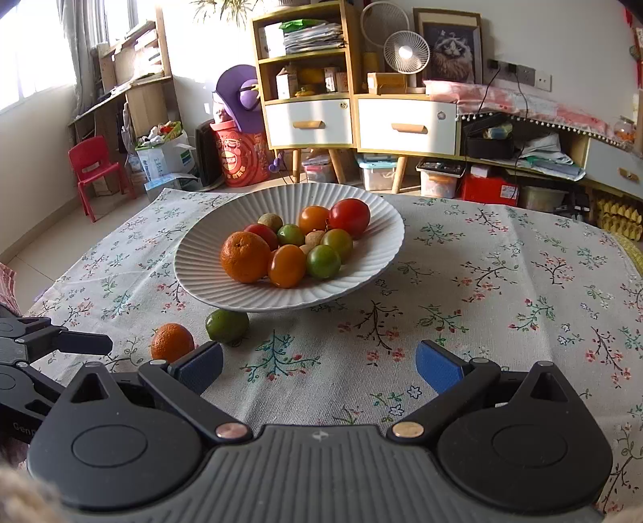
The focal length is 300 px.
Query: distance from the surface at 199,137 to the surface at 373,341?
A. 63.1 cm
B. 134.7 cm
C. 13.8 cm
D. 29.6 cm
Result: B.
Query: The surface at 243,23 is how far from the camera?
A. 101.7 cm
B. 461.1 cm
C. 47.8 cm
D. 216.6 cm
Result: A.
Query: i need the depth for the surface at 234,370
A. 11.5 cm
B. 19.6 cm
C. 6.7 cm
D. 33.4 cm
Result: B.
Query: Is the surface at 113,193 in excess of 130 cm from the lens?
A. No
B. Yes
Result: B.
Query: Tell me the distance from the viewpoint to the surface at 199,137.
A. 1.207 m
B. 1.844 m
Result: A.
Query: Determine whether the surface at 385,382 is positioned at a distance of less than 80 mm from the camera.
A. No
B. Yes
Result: A.
